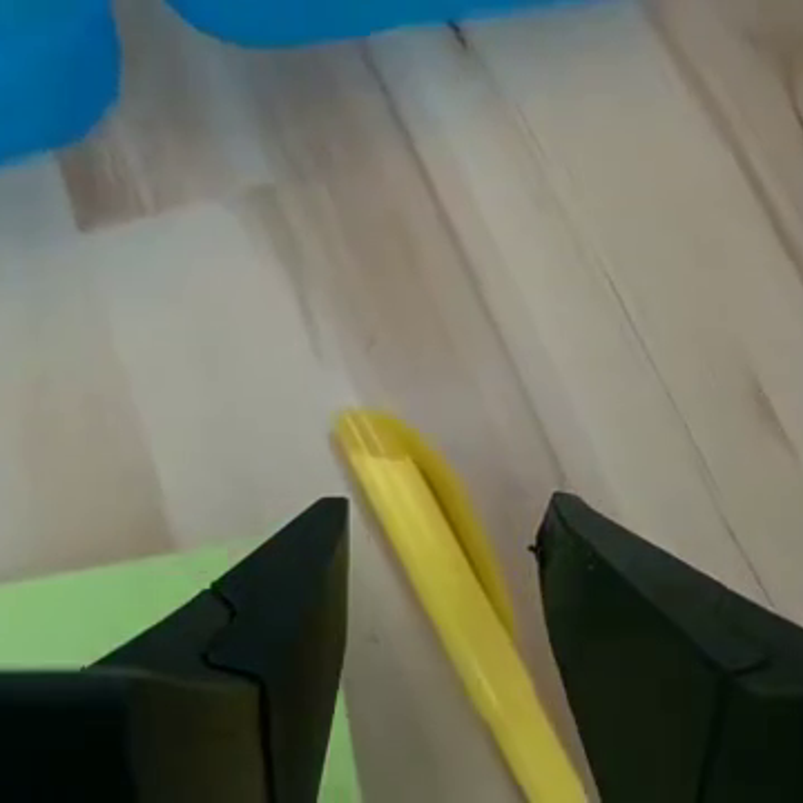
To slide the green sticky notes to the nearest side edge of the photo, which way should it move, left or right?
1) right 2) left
2) left
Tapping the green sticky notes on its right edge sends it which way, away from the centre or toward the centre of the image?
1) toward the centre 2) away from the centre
2) away from the centre
